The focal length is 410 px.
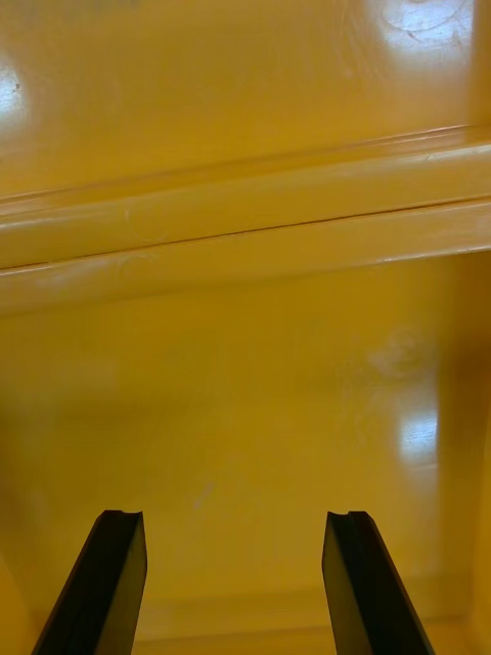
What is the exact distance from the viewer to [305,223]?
0.384 ft

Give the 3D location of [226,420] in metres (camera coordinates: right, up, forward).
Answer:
(-0.005, -0.050, 0.217)

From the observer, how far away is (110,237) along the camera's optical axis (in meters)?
0.12

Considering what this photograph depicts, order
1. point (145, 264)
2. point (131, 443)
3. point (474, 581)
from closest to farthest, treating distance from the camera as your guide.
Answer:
point (145, 264) → point (131, 443) → point (474, 581)

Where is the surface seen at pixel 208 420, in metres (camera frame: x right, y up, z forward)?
(-0.015, -0.050, 0.217)

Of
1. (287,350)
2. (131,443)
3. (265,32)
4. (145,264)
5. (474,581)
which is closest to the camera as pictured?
(145,264)

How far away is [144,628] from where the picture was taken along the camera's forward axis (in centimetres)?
28.2

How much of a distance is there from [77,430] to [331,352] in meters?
0.14

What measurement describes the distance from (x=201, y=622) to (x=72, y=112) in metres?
0.32

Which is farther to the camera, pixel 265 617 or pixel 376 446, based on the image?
pixel 265 617

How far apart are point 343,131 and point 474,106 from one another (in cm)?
5.4

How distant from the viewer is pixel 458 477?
0.23 metres

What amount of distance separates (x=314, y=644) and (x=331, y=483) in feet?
0.45

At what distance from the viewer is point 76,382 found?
209mm

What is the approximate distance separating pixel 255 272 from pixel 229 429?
121 millimetres

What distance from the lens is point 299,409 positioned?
0.705ft

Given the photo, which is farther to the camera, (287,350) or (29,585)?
(29,585)

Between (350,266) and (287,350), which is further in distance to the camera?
(287,350)

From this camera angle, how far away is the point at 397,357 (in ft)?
0.67

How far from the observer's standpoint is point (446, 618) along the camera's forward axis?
0.28 meters

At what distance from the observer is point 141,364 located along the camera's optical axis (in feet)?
0.67

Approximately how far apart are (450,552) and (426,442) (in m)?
0.09

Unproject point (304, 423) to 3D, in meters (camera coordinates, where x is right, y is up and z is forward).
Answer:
(0.036, -0.052, 0.218)
